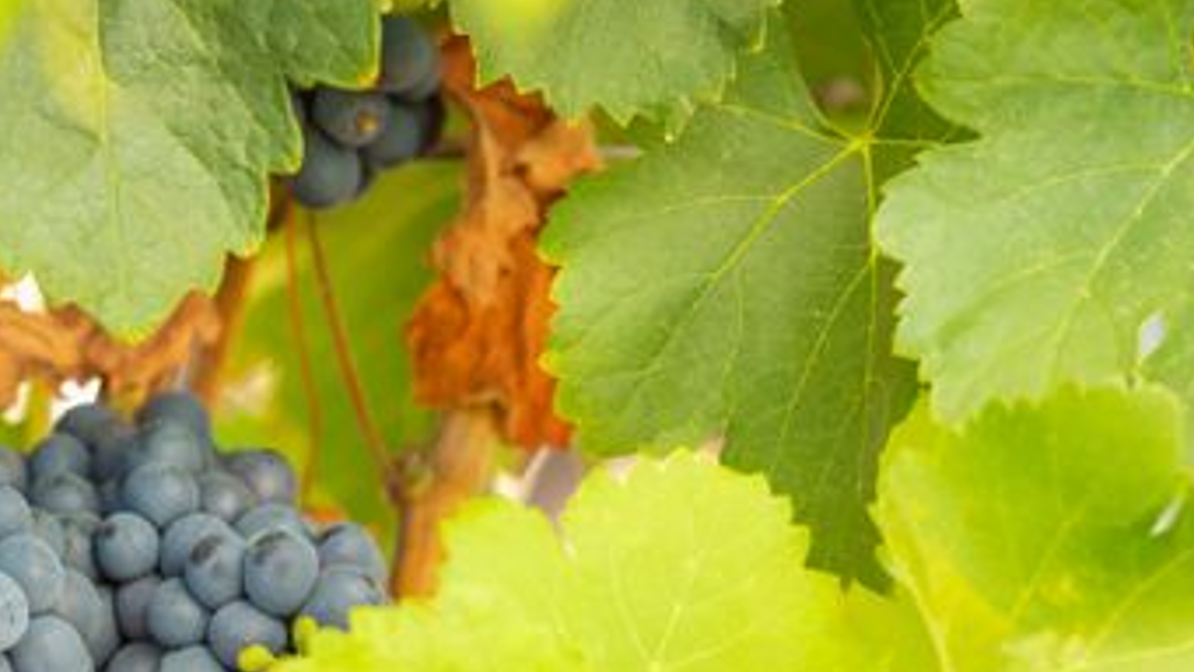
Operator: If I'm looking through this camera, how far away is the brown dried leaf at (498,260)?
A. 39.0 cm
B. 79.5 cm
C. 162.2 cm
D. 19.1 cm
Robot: B
